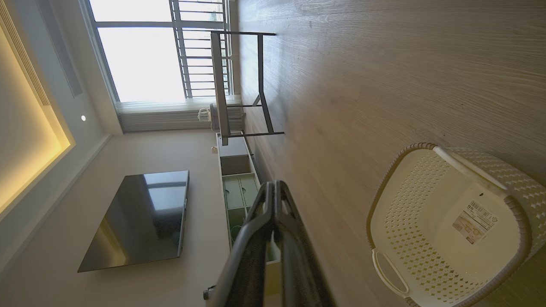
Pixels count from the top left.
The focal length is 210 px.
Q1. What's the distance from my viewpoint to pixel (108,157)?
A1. ~8.9 feet

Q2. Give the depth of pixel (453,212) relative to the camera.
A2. ~1.4 feet

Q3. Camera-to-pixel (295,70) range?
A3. ~4.2 feet

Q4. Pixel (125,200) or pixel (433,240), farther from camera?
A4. pixel (125,200)

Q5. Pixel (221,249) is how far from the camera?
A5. ~5.6 feet

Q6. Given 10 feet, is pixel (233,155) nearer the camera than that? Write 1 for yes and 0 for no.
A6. 1

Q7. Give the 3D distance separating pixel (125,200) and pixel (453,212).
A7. ~7.7 feet

